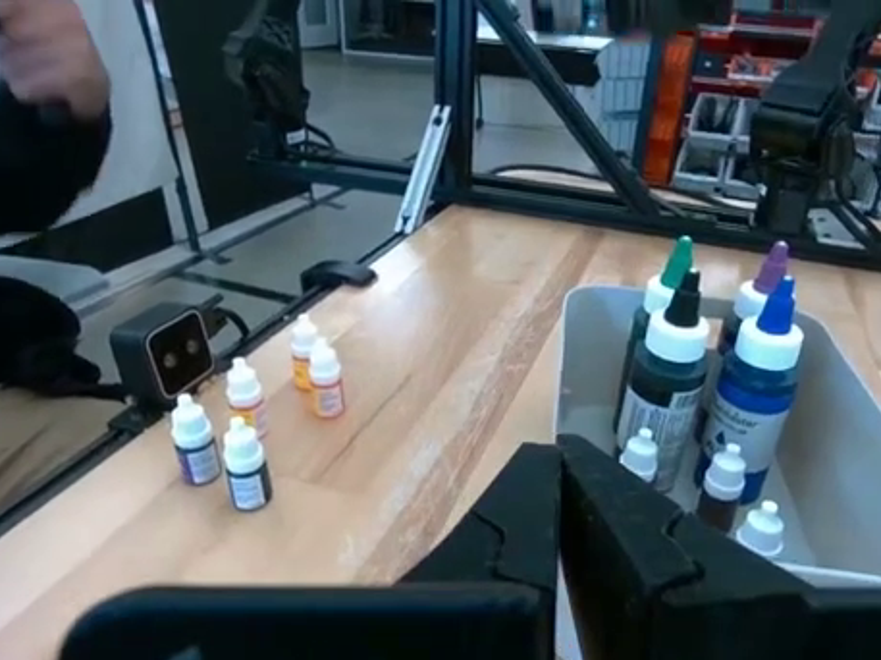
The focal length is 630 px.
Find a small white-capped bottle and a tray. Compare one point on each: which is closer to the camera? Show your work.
Small white-capped bottle: pixel (249, 479), depth ≈ 29.4 cm
Tray: pixel (880, 537), depth ≈ 23.9 cm
Comparison: 23.9 < 29.4
Answer: tray
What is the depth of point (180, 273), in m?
2.418
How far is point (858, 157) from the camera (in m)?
1.925
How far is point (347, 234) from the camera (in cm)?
283.0
